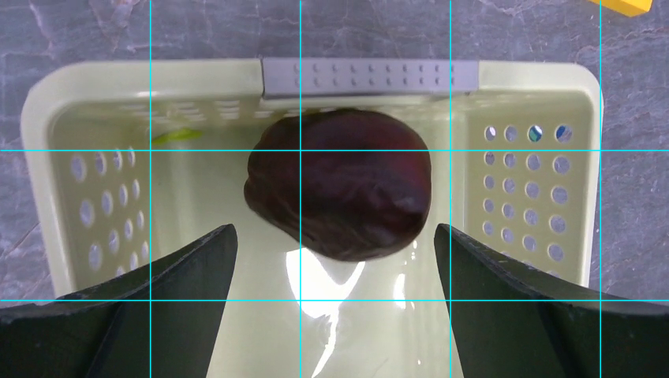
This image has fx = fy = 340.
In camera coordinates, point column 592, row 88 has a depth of 142 mm.
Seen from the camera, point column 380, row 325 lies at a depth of 226 mm.
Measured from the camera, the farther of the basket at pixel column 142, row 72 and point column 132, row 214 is point column 132, row 214.
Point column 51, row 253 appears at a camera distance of 97 mm.
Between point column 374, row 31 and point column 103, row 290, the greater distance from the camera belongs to point column 374, row 31.
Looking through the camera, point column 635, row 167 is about 276 mm away.
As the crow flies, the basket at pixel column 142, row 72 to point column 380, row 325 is 198 mm.
